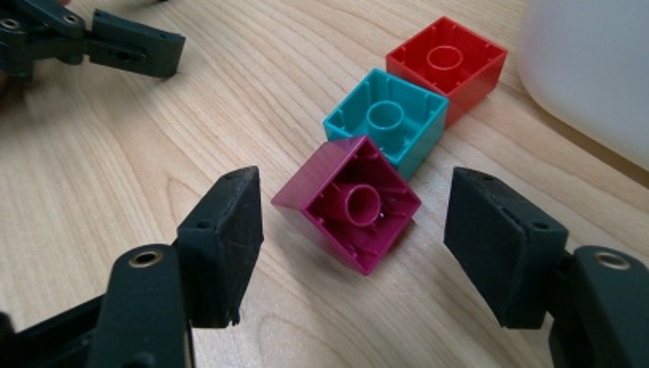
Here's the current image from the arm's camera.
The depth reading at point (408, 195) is 11.4 centimeters.
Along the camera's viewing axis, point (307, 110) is 15.7 centimeters out.
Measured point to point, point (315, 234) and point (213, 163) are 6.7 centimeters apart.
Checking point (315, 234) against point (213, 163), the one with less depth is point (315, 234).
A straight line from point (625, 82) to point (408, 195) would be 6.7 centimeters long.
